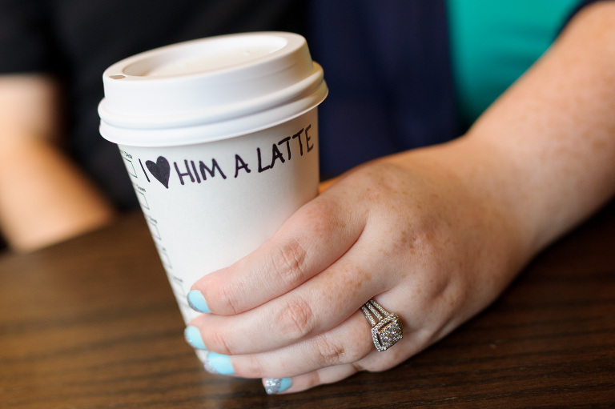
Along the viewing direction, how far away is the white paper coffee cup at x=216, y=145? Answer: around 24.1 centimetres
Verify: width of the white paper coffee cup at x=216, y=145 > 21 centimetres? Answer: no
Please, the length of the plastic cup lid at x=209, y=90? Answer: around 8.6 centimetres
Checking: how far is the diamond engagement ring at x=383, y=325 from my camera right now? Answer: around 26.8 centimetres
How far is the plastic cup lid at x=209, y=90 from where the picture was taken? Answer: around 23.5 centimetres
